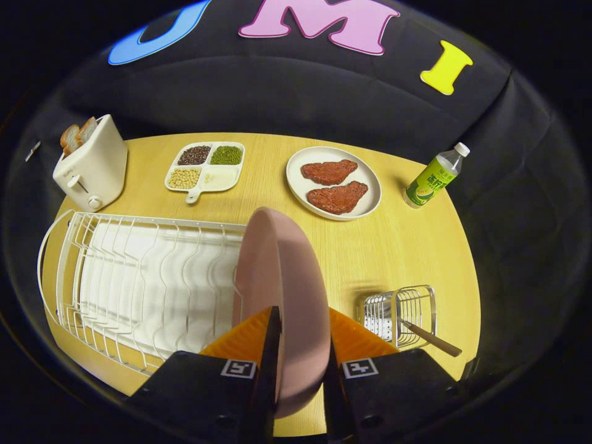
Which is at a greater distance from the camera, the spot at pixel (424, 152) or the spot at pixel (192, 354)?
The spot at pixel (424, 152)
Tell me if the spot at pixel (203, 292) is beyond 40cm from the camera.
No
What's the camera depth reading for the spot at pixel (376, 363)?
5.7cm
